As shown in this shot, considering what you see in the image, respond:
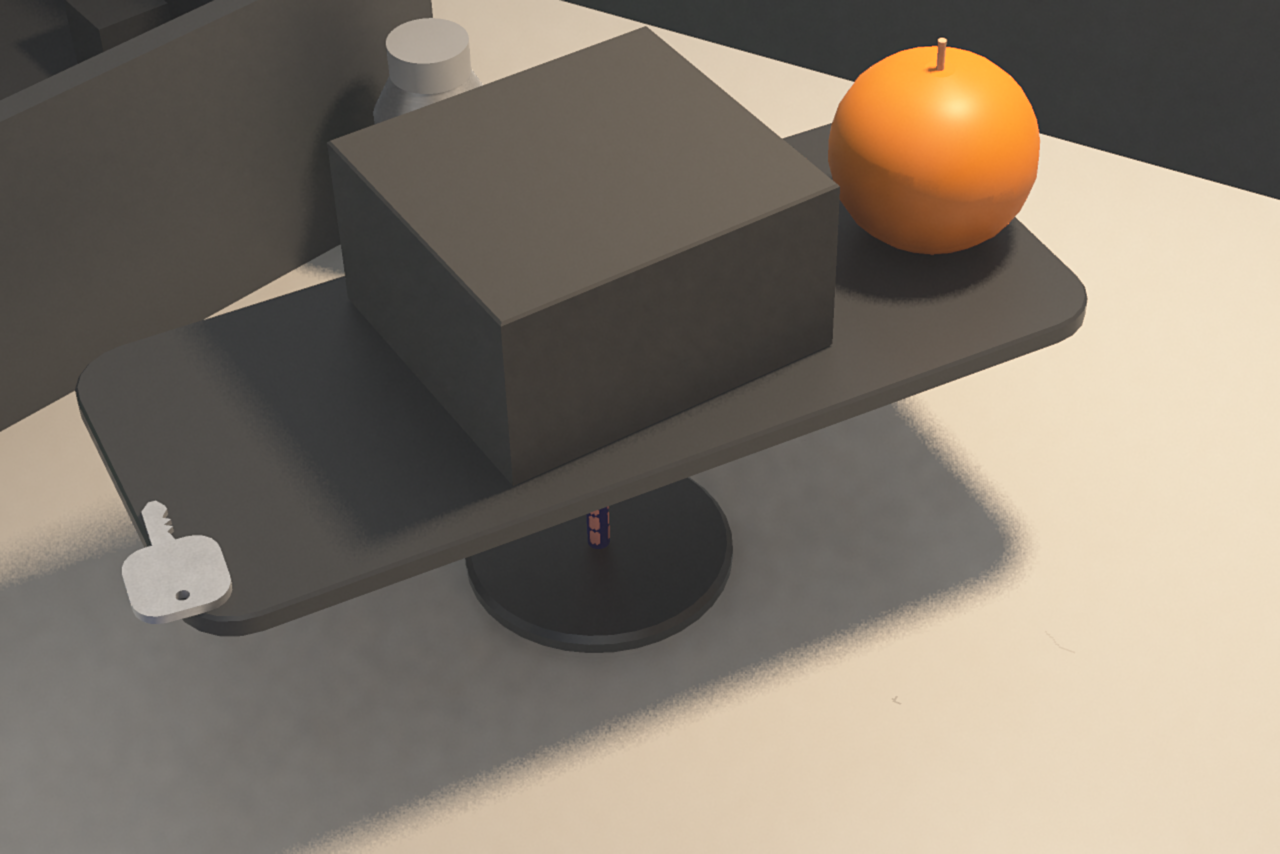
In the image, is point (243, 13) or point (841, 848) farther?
point (243, 13)

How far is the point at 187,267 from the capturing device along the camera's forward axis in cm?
85.2

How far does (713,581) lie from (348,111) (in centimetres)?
24.7

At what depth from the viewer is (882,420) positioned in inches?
32.35

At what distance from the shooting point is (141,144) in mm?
808

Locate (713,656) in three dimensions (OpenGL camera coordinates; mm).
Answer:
(24, -74, -740)

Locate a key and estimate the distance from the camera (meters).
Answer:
(174,573), 0.631 meters

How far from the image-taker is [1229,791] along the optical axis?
0.695m

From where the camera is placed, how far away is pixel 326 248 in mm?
900

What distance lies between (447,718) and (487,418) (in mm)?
117

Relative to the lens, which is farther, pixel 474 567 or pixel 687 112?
pixel 474 567

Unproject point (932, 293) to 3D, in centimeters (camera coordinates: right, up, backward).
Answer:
(9.1, 4.2, -72.0)

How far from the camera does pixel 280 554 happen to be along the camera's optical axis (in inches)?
25.20

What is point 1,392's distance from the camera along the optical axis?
0.818 metres

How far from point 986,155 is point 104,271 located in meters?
0.324

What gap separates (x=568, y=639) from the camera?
737 mm

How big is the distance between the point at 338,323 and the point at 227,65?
151 millimetres
